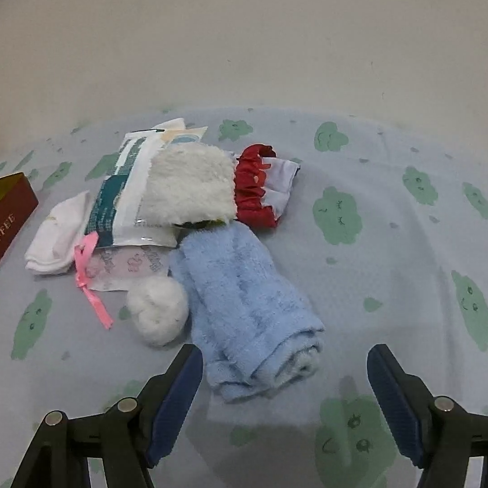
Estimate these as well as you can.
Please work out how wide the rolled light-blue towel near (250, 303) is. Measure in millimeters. The rolled light-blue towel near (250, 303): about 64 millimeters.
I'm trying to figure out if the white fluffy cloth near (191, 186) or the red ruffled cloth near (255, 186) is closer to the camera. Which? Should be the white fluffy cloth.
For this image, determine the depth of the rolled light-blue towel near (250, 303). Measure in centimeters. 14.1 centimeters from the camera.
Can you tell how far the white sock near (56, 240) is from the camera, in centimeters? Maybe 18.2 centimeters.
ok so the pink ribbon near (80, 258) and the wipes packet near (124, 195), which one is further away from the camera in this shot That's the wipes packet.
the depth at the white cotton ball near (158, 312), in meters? Roughly 0.139 meters.
